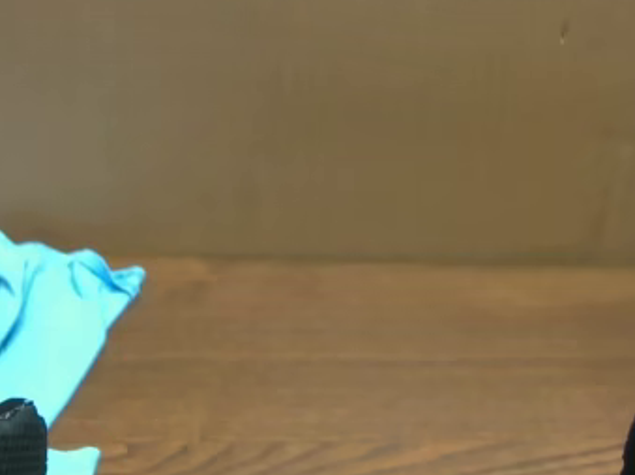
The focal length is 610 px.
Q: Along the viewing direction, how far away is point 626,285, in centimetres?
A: It's roughly 64.3 cm from the lens.
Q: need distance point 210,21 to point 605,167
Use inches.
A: The distance is about 17.0 in.
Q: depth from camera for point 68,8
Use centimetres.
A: Somewhere near 51.8 cm.
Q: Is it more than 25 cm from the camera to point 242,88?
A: Yes.
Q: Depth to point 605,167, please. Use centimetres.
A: 63.6 cm, roughly.
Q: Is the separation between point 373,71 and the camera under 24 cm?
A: No.
